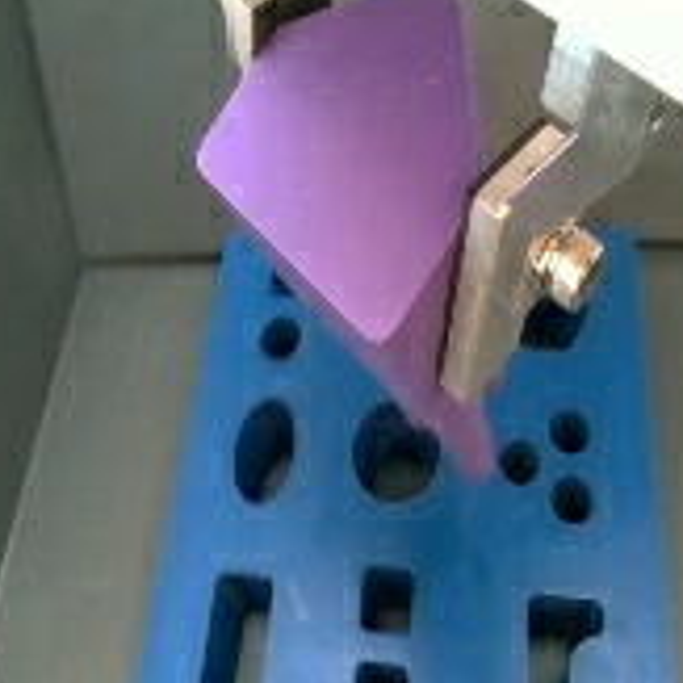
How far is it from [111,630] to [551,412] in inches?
9.83

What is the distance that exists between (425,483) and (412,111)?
249mm

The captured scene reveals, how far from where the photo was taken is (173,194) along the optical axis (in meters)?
0.449

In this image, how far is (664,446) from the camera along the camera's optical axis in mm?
353

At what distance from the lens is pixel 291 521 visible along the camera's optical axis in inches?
12.29

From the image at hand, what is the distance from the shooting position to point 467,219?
0.120 meters

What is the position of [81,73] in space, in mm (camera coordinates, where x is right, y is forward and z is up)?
(-174, 443, 135)

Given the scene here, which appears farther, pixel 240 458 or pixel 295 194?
pixel 240 458

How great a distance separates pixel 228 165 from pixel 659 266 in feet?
1.117

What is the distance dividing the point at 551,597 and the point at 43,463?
0.307 meters

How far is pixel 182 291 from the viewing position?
45.0 centimetres

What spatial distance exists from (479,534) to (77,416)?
26.5 cm

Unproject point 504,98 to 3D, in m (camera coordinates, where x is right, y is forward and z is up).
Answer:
(0.098, 0.400, 0.109)

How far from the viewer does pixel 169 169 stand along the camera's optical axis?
0.446 metres

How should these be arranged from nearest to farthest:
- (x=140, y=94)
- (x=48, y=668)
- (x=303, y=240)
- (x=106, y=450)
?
(x=303, y=240)
(x=48, y=668)
(x=106, y=450)
(x=140, y=94)

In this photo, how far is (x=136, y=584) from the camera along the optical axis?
363 mm

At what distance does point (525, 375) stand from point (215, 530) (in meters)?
0.163

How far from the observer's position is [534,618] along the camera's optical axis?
30.0cm

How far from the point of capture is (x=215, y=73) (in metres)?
0.428

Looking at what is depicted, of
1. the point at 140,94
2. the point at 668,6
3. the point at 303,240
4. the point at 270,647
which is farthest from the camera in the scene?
the point at 140,94

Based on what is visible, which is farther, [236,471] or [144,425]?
[144,425]

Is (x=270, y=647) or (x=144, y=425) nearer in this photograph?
(x=270, y=647)

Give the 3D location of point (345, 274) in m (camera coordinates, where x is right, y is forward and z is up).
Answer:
(0.001, 0.126, 0.009)
